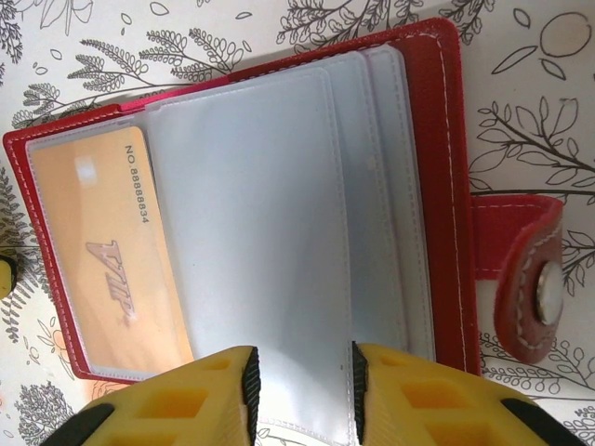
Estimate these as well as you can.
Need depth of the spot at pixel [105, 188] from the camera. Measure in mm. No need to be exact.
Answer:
121 millimeters
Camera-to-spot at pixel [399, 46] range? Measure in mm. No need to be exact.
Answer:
85 millimeters
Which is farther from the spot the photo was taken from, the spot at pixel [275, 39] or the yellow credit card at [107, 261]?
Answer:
the yellow credit card at [107, 261]
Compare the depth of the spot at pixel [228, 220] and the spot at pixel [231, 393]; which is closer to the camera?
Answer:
the spot at pixel [231, 393]
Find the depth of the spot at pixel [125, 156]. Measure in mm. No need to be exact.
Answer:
115 millimeters
